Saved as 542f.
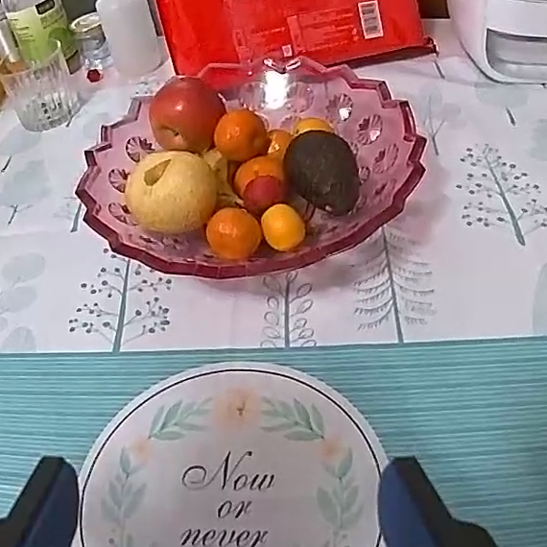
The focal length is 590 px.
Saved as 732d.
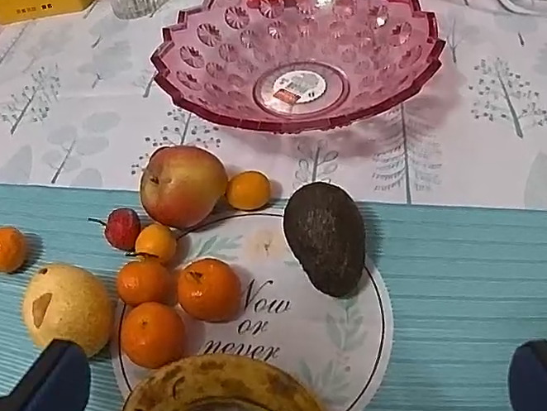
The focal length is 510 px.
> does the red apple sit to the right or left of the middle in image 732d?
Left
